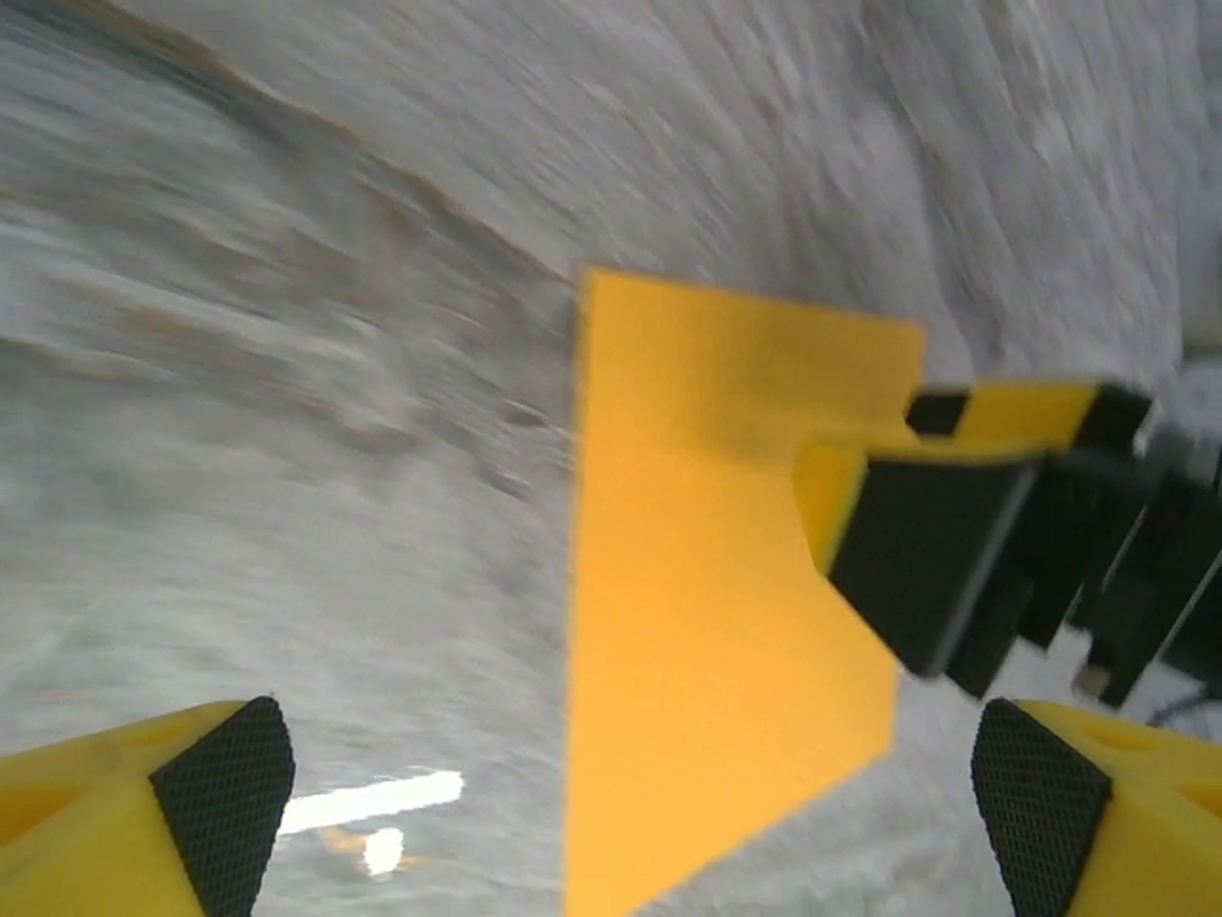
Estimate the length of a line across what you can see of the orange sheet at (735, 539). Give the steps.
Real size ≈ 18.9 cm
Edges: (710, 860), (755, 298)
Size in pixels = √((755 - 710)² + (860 - 298)²) = 564 px
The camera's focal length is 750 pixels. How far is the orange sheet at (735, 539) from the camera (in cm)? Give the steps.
Depth = focal length · real size / size in pixels = 750 · 18.9 / 564 = 25.1 cm
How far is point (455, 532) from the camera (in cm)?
17.4
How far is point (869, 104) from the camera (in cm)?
27.7
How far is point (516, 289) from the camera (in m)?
0.18
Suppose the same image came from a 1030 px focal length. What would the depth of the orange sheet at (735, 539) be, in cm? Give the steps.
Depth = focal length · real size / size in pixels = 1030 · 18.9 / 564 = 34.5 cm
